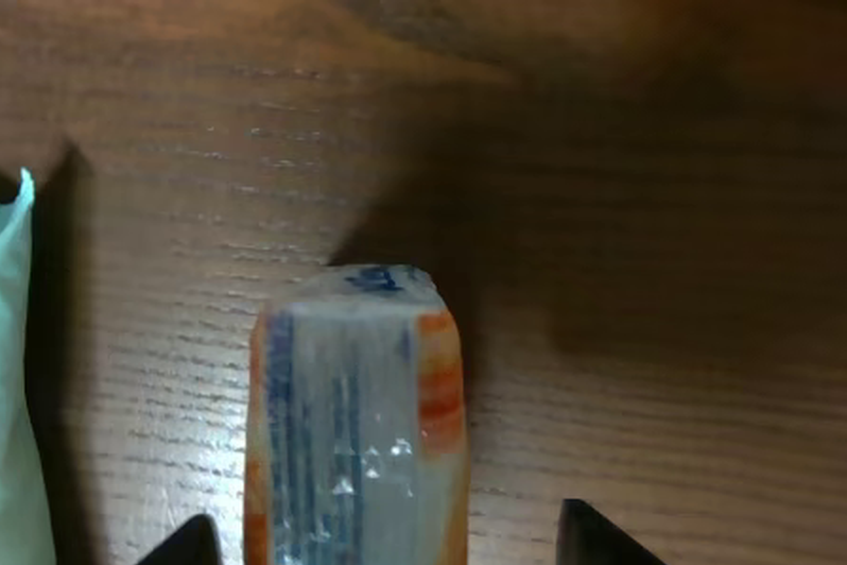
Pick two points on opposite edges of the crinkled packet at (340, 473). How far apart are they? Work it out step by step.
True size ≈ 2.9 cm
Edge pixels: (246, 473), (467, 473)
Apparent size = 467 - 246 = 221 px
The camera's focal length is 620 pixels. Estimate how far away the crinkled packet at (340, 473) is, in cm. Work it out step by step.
Distance = focal length × true size / apparent size = 620 × 2.9 / 221 = 8.1 cm
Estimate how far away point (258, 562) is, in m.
0.082
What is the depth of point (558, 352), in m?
0.126
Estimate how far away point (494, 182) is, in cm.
12.0
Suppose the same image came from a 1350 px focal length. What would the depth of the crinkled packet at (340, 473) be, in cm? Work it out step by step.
Distance = focal length × true size / apparent size = 1350 × 2.9 / 221 = 17.7 cm
